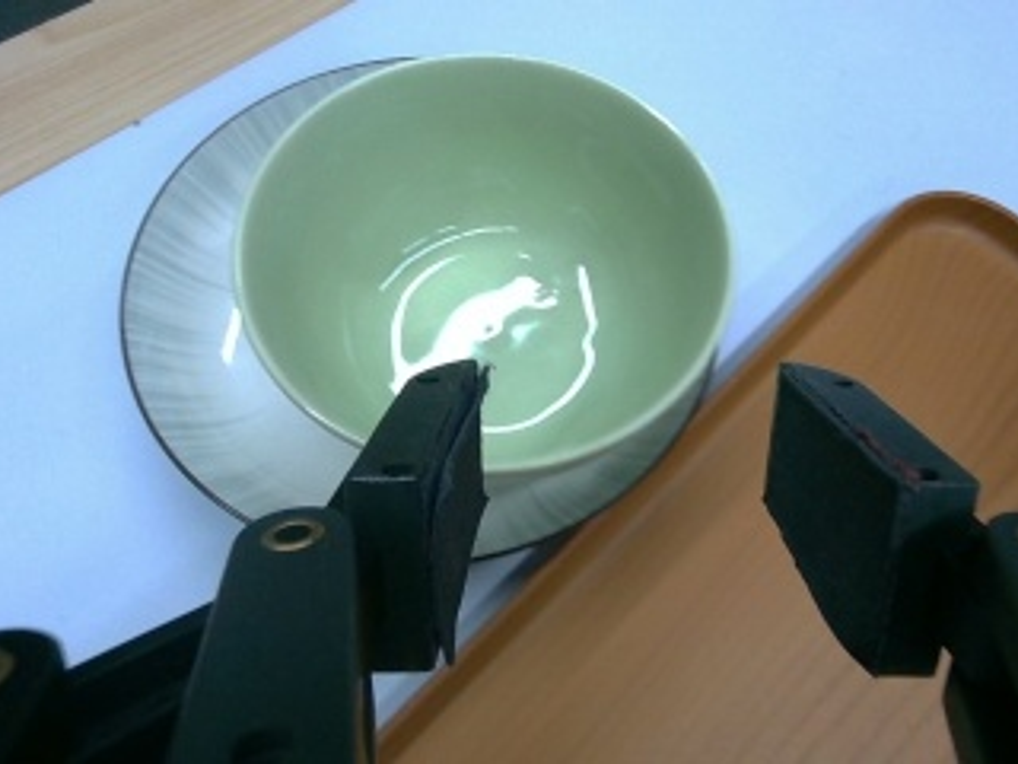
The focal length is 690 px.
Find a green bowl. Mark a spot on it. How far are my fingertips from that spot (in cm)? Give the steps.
Where the fingertips would meet: pixel (619, 428), depth ~ 11.4 cm
Green bowl: pixel (481, 214), depth ~ 23.3 cm
Ahead = object depth - fingertip depth = 23.3 - 11.4 = 11.9 cm
Right of the fingertips ~ -3.6 cm
Down from the fingertips ~ -6.4 cm
Straight-line distance = sqrt(ahead**2 + right**2 + down**2) = sqrt(11.9**2 + (-3.6)**2 + (-6.4)**2) = 14.0 cm
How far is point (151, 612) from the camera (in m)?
0.195
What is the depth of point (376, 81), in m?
0.188
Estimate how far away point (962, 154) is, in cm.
29.1
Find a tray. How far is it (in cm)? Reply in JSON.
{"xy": [660, 657], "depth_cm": 19.8}
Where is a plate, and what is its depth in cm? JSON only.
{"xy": [252, 453], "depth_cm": 20.3}
